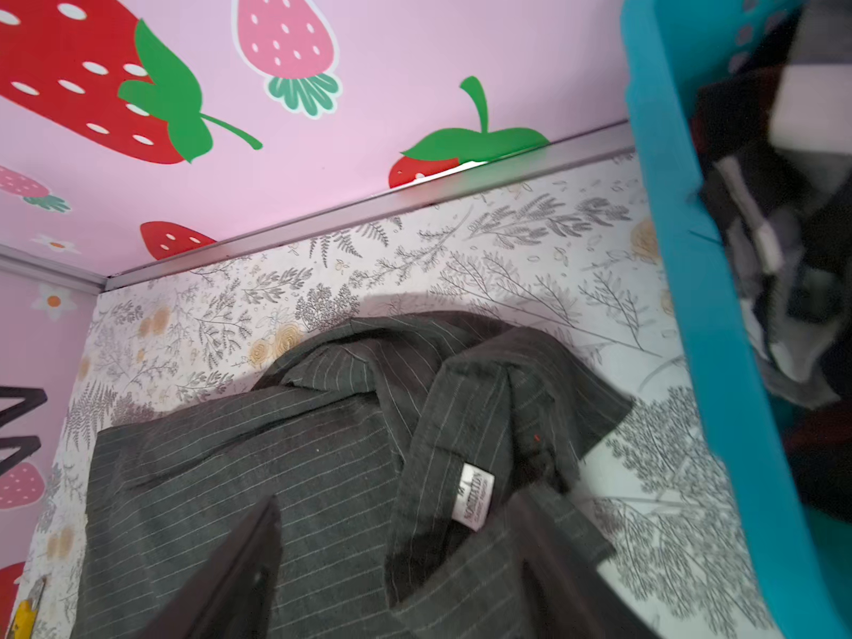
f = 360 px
Would the NumPy slice img[:, img.shape[1] // 2:] include the part of the blue basket near x=814, y=573? Yes
After spinning the image a full circle, would the blue basket near x=814, y=573 lie right or left of centre? Right
